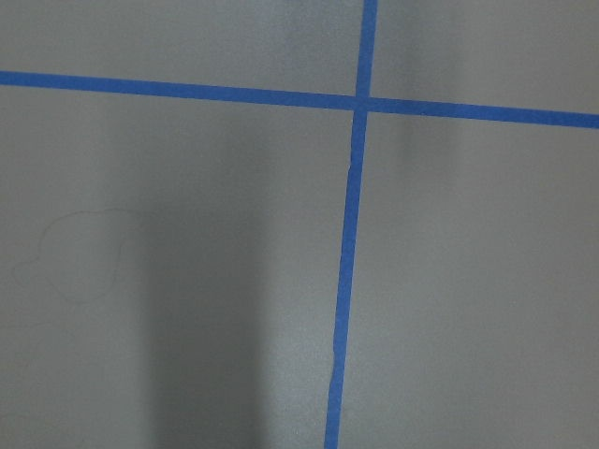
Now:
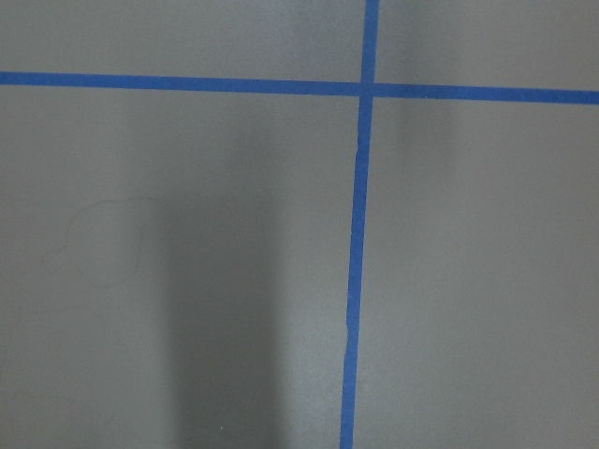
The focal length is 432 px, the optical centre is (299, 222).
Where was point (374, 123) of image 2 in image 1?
[369, 138]
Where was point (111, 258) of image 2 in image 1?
[86, 272]
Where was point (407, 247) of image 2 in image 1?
[399, 269]
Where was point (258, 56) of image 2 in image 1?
[249, 64]
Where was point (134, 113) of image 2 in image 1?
[114, 119]
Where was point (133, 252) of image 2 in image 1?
[109, 266]
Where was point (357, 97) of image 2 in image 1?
[351, 111]
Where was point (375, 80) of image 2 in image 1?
[371, 94]
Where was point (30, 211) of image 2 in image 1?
[0, 220]
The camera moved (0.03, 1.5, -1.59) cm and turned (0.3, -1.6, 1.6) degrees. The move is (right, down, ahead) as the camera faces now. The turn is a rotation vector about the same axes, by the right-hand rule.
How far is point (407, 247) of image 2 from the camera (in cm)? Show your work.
Same point in image 1: (399, 269)
Lens distortion: small
With the camera's turn undone = (399, 269) rotated by (-0.3, 1.6, -1.6) degrees = (413, 269)
Parallax in y = 269 − 247 = 22 px
Pixels from centre = 269 − 222 = 47 px
Depth = (focal length × move down − pixels from centre × move ahead) ÷ parallax = (432 × 1.5 − 47 × (-1.59)) ÷ 22 = (648 − (-74.73)) ÷ 22 = 722.73 ÷ 22 = 32.9 cm
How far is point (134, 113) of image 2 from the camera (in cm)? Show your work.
Same point in image 1: (114, 119)
Lens distortion: small
With the camera's turn undone = (114, 119) rotated by (-0.3, 1.6, -1.6) degrees = (126, 128)
Parallax in y = 128 − 113 = 15 px
Pixels from centre = 128 − 222 = -94 px
Depth = (focal length × move down − pixels from centre × move ahead) ÷ parallax = (432 × 1.5 − (-94) × (-1.59)) ÷ 15 = (648 − 149.46) ÷ 15 = 498.54 ÷ 15 = 33.2 cm
